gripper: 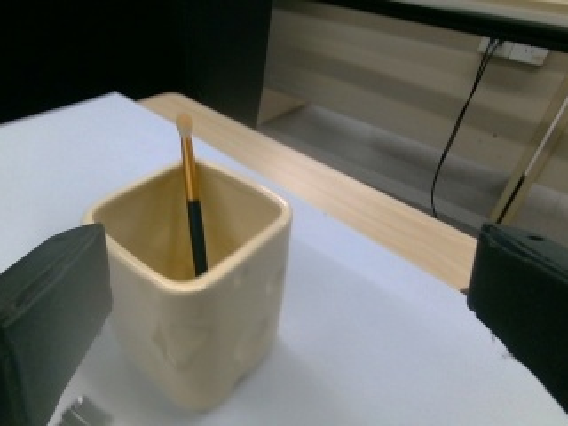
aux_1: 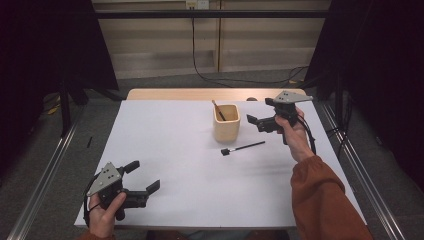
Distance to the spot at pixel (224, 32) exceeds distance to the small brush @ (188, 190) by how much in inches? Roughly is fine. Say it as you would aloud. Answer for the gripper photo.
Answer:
Thirty-six inches
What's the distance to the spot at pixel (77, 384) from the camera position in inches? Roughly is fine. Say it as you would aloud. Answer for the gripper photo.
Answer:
Nine inches
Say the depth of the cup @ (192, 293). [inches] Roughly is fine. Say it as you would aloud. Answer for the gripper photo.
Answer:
Six inches
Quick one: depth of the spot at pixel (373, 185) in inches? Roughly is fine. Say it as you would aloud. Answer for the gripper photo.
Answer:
Sixty-four inches
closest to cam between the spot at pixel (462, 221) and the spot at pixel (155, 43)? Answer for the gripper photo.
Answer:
The spot at pixel (155, 43)
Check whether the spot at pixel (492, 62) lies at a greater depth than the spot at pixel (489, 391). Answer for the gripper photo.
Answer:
Yes
